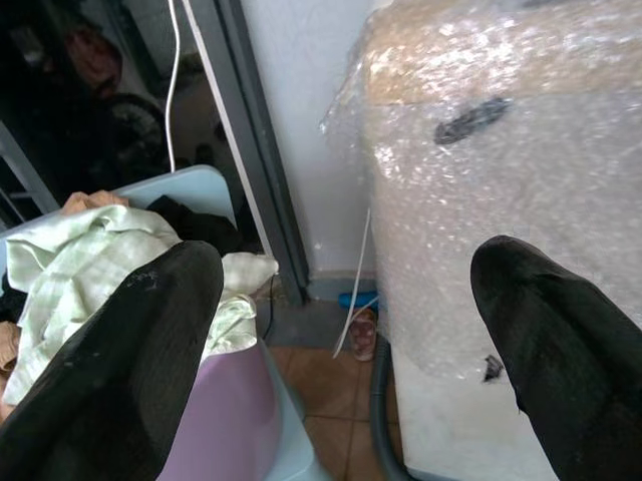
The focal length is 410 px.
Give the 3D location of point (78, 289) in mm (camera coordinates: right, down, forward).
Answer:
(-237, 48, 390)

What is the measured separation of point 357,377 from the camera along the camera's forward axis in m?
0.959

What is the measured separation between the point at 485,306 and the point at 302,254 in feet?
3.280

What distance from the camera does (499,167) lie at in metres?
0.304

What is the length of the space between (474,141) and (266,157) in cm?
67.5

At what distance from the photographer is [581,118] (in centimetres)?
27.1

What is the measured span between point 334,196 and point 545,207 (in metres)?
0.690

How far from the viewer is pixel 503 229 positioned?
1.067 feet

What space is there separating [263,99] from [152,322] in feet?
2.870

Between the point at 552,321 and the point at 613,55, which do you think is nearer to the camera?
the point at 552,321

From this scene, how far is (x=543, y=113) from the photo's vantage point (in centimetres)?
27.7

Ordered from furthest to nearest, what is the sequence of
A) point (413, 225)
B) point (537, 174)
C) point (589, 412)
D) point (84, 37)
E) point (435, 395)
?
point (84, 37), point (435, 395), point (413, 225), point (537, 174), point (589, 412)

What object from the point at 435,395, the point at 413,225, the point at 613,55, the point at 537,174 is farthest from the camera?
the point at 435,395

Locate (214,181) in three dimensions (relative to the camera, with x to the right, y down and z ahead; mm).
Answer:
(-159, -83, 586)

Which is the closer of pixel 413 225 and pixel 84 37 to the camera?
pixel 413 225

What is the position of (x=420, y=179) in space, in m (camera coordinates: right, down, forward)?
(0.078, -0.048, 0.331)

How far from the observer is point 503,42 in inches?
10.54

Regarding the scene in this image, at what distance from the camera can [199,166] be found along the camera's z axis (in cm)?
58.7

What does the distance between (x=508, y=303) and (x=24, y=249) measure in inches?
18.71

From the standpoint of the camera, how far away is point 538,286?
75 mm

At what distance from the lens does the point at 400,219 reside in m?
0.361

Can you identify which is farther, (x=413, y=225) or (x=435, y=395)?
(x=435, y=395)

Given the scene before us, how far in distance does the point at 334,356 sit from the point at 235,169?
0.533m
